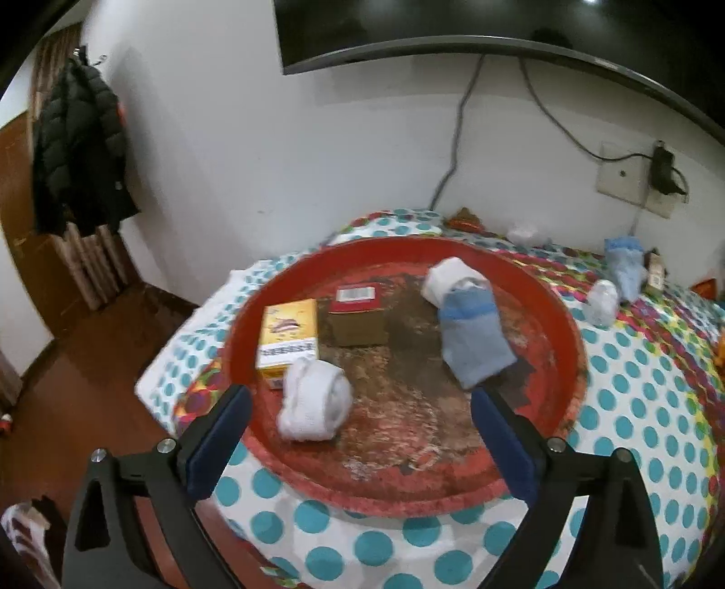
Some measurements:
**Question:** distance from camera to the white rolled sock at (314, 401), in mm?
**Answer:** about 168 millimeters

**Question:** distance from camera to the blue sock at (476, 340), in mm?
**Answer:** about 195 millimeters

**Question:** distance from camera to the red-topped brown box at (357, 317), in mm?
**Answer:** about 239 millimeters

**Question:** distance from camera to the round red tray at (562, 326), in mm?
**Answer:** about 214 millimeters

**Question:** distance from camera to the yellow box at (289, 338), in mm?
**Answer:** about 236 millimeters

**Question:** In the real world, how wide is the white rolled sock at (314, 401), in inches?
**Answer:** about 1.9 inches

